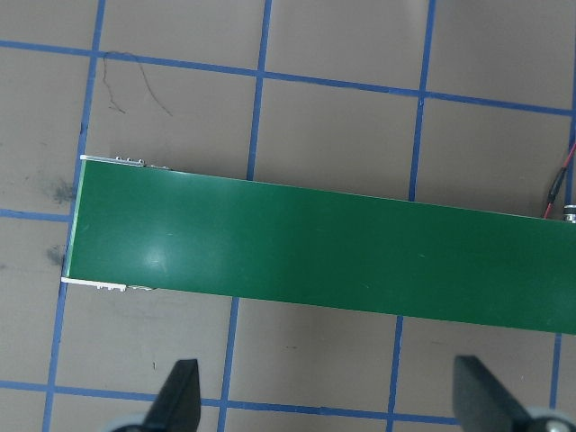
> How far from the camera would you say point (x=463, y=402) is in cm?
13.6
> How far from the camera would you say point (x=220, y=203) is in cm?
53.2
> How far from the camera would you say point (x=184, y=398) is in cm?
12.5
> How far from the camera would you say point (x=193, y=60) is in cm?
61.2
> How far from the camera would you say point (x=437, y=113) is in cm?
63.0
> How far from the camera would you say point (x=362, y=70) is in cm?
62.6
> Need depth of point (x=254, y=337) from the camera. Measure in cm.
59.6
